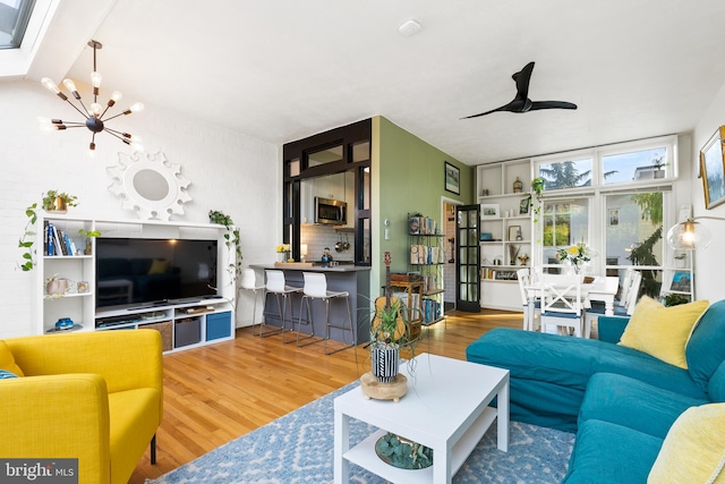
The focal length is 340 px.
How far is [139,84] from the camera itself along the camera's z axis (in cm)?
356

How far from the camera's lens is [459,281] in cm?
664

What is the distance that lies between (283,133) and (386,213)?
6.44ft

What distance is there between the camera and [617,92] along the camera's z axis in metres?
3.74

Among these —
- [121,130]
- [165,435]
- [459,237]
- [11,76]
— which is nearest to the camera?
[165,435]

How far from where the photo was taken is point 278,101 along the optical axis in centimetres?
396

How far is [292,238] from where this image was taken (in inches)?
215

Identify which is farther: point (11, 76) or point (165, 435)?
point (11, 76)

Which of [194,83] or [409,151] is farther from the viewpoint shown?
[409,151]

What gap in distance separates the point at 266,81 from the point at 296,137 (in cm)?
174

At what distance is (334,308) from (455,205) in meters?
3.43

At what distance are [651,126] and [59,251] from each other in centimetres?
725

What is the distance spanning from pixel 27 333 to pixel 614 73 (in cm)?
613

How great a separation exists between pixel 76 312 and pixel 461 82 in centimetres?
462

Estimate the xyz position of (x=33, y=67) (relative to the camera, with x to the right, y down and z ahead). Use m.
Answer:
(-2.87, -1.52, 2.99)

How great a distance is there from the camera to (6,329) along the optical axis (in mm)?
3123

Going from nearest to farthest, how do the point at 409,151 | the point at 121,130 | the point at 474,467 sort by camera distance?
the point at 474,467 < the point at 121,130 < the point at 409,151

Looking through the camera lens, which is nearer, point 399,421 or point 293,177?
point 399,421

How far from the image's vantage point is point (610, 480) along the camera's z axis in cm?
108

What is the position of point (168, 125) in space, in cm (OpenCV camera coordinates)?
(-237, -142, 419)

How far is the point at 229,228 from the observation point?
457cm

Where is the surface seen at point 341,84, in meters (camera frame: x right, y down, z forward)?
(-0.22, -1.64, 3.56)

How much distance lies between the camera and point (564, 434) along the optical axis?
215cm
